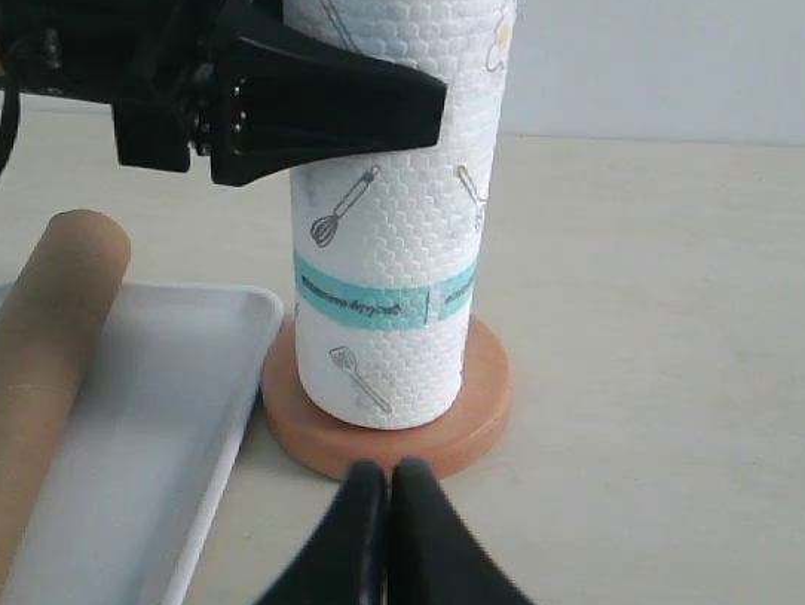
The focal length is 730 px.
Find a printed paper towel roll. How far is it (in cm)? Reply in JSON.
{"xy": [388, 225], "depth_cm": 25.8}
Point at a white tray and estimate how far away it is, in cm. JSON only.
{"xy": [134, 485], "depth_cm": 33.7}
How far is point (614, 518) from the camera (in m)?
0.32
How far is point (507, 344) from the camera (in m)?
0.42
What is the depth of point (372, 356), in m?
0.30
